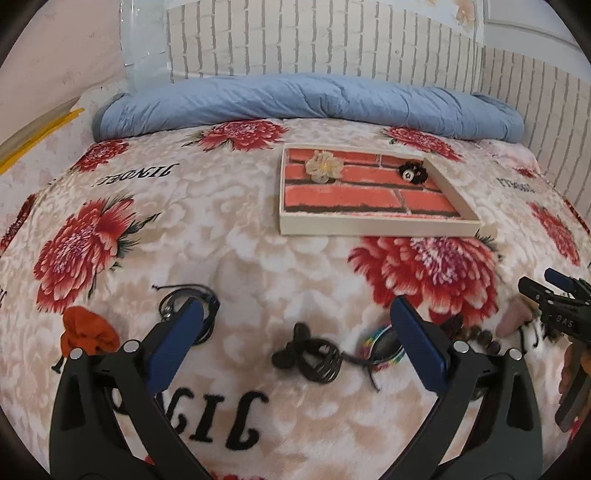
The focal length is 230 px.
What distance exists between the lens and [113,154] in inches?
22.48

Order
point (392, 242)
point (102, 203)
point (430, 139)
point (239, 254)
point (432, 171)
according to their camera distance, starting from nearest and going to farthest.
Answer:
1. point (239, 254)
2. point (392, 242)
3. point (102, 203)
4. point (432, 171)
5. point (430, 139)

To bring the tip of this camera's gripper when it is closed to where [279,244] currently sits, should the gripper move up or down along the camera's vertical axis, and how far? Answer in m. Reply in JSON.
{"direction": "up", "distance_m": 0.023}

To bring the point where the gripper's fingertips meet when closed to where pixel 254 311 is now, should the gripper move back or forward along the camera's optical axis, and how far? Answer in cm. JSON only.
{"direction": "forward", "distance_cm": 8.3}

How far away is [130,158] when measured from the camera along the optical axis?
0.515 m

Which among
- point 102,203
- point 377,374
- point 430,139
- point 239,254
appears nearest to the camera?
point 377,374

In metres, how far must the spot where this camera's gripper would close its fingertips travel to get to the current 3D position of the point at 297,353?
0.073

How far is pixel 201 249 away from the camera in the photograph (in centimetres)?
26.8

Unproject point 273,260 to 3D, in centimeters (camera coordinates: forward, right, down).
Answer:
(25.9, -2.5, 2.9)

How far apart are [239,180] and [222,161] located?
0.101m

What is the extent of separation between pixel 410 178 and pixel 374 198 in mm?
121

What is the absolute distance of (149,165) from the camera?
17.86 inches

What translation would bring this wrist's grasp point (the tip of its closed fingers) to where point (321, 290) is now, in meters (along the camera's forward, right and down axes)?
(0.105, 0.028, 0.023)

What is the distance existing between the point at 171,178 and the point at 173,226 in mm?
164

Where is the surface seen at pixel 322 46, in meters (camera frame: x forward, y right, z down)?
(0.822, 0.133, -0.917)

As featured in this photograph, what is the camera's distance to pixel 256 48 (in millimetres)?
812

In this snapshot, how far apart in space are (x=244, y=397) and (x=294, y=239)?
0.632 feet

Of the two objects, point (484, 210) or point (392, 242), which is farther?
point (484, 210)

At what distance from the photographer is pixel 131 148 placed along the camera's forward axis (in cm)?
58.4

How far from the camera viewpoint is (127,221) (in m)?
0.300

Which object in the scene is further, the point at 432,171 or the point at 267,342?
the point at 432,171

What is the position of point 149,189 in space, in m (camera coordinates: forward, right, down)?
(0.375, -0.286, -0.090)

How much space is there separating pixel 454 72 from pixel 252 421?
1.653 m

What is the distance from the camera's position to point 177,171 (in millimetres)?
425

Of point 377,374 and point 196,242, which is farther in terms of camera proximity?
point 196,242

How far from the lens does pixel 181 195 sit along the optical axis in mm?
355

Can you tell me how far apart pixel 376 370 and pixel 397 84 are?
104.4 centimetres
